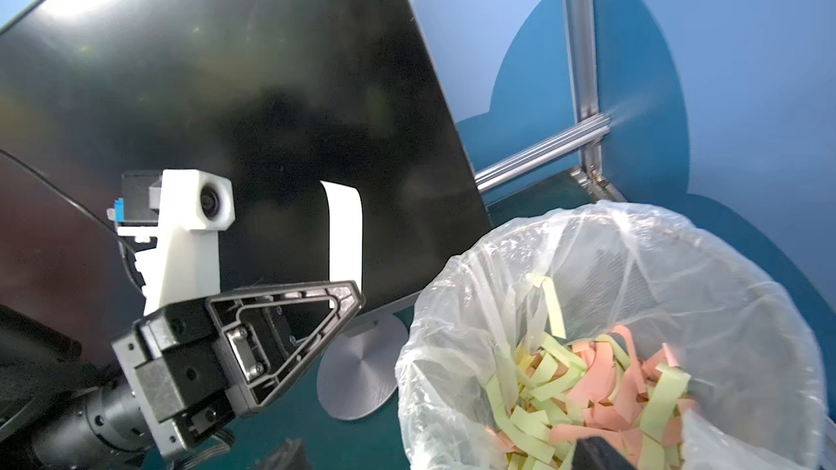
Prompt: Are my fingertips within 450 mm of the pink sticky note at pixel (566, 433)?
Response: Yes

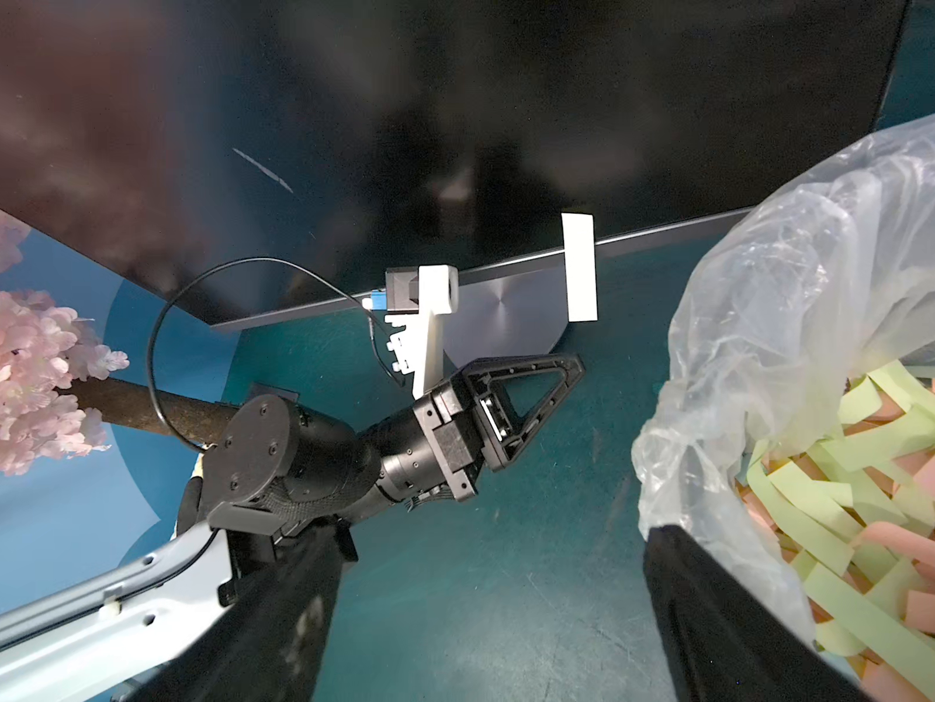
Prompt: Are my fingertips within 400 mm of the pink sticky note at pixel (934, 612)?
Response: Yes

